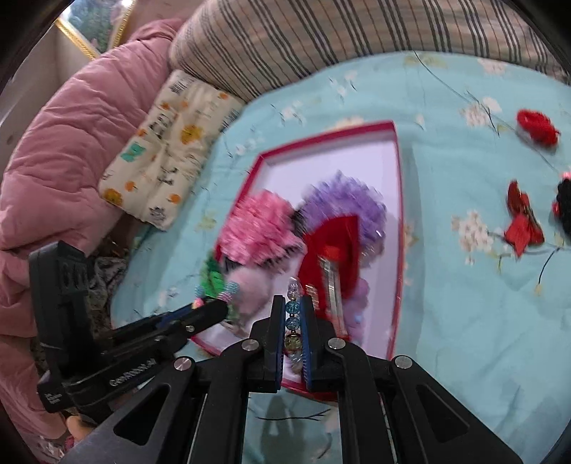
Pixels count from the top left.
closer one? point (325, 425) / point (144, 112)
Answer in JSON.
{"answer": "point (325, 425)"}
please estimate depth for point (143, 134)
Give it in centimeters. Answer in JSON.
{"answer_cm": 42.6}
Point (144, 112) and point (372, 345): distance? Give it in centimeters. Answer in JSON.
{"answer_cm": 70.3}
How far off is point (464, 176) from whoever took this picture? Give it in centimeters. Answer in JSON.
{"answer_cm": 16.7}
Could you tell me how far apart point (325, 425) and point (143, 134) really are? Give it in centimeters. Answer in JSON.
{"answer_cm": 66.1}
Given point (285, 215) and point (372, 345), return the one farther from the camera. Answer in JSON.
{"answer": "point (285, 215)"}
